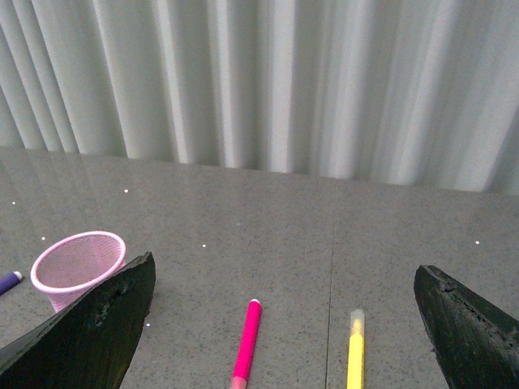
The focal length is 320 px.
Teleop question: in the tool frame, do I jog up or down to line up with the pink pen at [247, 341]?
The gripper should go down.
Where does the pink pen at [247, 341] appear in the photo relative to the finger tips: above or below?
The pink pen at [247, 341] appears below the finger tips in the photo.
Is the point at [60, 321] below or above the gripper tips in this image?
The point at [60, 321] appears below the gripper tips in the image.
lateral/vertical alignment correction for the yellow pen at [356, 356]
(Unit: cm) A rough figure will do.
Translate 9 cm right and 23 cm down.
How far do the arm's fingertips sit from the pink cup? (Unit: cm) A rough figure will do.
34 cm away.
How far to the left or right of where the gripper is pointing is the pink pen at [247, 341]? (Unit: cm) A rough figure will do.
That's 2 cm left.
